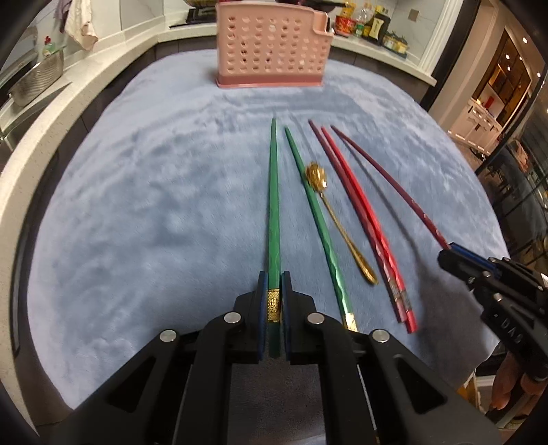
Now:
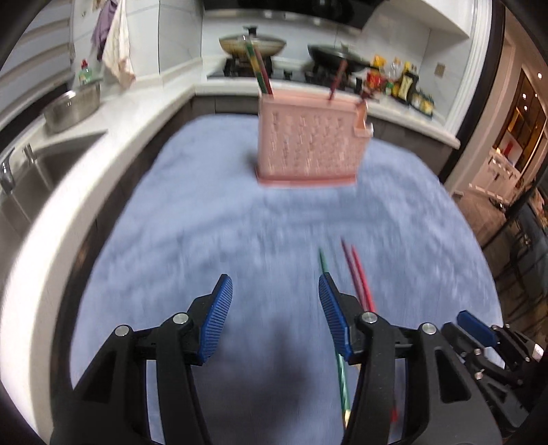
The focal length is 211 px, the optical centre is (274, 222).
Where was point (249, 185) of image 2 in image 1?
[209, 89]
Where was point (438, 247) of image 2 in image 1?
[419, 143]
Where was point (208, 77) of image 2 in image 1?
[171, 27]
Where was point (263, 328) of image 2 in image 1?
[220, 199]
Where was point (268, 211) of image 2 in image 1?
[228, 103]
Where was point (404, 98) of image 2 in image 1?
[375, 37]
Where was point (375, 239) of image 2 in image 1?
[347, 123]
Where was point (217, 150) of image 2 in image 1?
[178, 73]
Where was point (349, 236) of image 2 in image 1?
[318, 119]
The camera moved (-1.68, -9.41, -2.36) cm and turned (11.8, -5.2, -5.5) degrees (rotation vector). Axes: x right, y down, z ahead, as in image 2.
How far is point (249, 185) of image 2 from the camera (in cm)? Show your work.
Match in image 1: (209, 89)
Lens distortion: too large to triangulate
Estimated depth ≈ 33.7 cm
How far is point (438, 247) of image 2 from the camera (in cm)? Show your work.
Match in image 1: (419, 143)
Lens distortion: too large to triangulate
Estimated depth ≈ 28.2 cm
